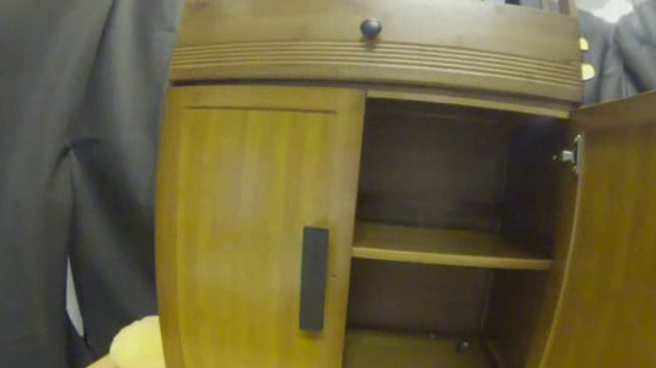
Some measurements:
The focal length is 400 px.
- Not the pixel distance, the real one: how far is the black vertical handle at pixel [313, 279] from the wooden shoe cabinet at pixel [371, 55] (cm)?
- 33.4 cm.
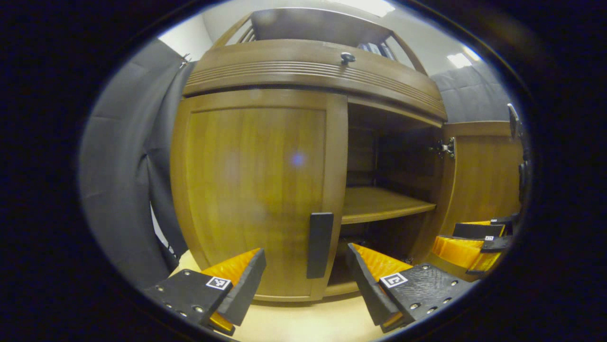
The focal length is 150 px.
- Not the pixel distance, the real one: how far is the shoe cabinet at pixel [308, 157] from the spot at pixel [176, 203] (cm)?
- 24.1 cm.
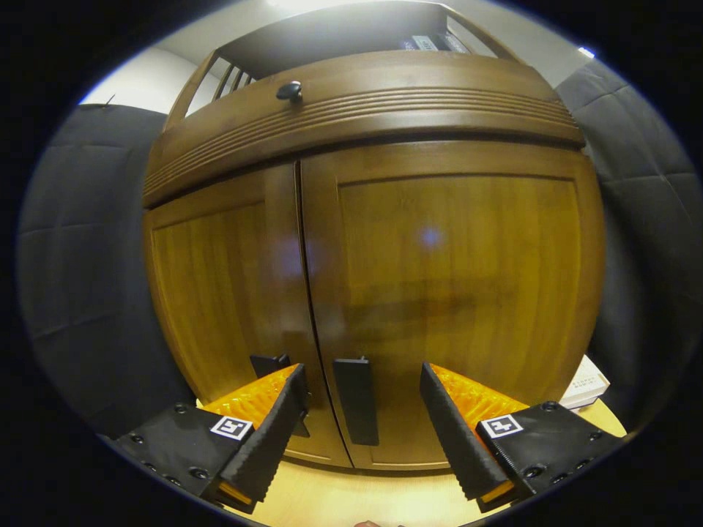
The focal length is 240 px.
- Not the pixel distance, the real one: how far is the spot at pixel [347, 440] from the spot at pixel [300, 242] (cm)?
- 28.8 cm.
